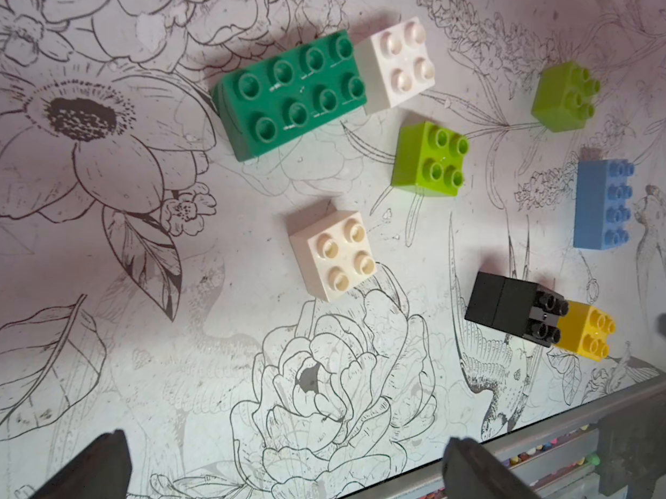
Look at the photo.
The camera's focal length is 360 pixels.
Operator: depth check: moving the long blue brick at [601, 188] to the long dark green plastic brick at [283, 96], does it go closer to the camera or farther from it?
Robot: closer
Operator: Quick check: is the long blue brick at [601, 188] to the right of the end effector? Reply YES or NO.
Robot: YES
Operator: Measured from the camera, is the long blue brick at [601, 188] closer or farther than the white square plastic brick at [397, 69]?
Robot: farther
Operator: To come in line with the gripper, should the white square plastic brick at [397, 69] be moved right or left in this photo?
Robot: left
